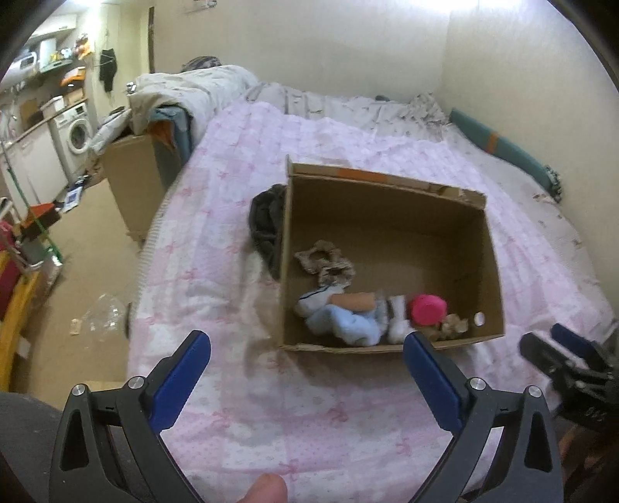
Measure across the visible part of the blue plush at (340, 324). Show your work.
True size ≈ 8.4 cm
Endpoints: (306, 319), (380, 330)
Apparent size = sqrt((380 - 306)^2 + (330 - 319)^2) = 75 px
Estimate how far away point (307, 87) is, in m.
1.33
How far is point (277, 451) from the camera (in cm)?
18.5
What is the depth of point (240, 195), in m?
0.46
